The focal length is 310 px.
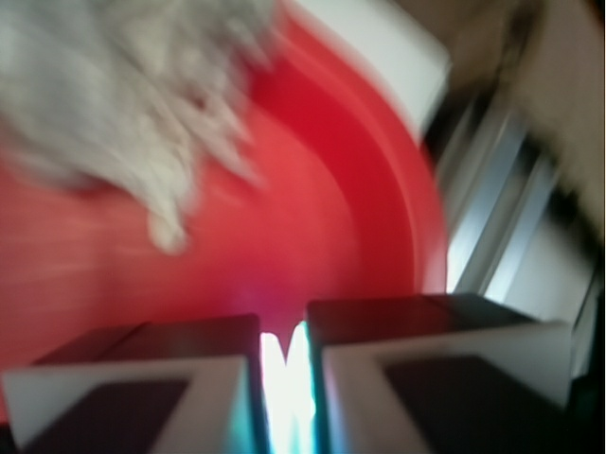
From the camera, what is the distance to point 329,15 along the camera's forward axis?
0.108 metres

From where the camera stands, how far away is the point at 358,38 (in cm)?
11.1

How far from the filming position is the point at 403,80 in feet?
0.375

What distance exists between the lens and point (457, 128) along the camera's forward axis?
11.9 centimetres

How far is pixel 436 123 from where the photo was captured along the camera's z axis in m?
0.116

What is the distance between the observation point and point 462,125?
11.9 centimetres

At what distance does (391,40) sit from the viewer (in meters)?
0.115
